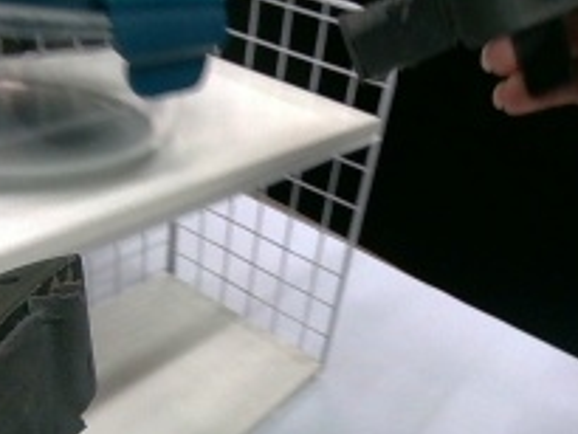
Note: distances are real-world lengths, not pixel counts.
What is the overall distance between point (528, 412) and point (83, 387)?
425 mm

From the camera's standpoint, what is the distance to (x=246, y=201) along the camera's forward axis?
2.186 ft

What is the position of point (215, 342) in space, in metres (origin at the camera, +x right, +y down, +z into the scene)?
(-0.052, 0.090, 0.436)

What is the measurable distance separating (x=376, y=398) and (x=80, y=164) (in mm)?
286

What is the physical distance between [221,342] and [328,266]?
16.9cm

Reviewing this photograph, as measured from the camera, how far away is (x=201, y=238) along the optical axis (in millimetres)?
579

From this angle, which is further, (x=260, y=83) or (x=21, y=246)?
(x=260, y=83)

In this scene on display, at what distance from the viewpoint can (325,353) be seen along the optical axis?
0.448m

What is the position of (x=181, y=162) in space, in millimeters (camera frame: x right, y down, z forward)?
(-43, -22, 252)

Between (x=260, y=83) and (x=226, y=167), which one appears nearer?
(x=226, y=167)

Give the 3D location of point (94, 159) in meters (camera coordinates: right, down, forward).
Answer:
(-0.073, -0.021, 0.238)

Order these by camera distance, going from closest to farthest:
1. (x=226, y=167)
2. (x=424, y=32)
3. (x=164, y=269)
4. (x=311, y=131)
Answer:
1. (x=424, y=32)
2. (x=226, y=167)
3. (x=311, y=131)
4. (x=164, y=269)

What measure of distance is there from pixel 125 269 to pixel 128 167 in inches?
11.40

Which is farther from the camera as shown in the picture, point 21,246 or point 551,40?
point 551,40

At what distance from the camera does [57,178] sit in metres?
0.221

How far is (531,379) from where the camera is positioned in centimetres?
47.4

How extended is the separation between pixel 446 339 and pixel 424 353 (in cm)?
3.3

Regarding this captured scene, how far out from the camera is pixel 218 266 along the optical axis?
0.549 m

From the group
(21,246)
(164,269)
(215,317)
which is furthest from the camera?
(164,269)

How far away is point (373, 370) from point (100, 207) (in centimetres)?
30.3

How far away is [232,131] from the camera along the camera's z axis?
0.966 feet

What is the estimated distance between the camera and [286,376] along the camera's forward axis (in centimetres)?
41.7

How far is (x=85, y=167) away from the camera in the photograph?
22.9 cm
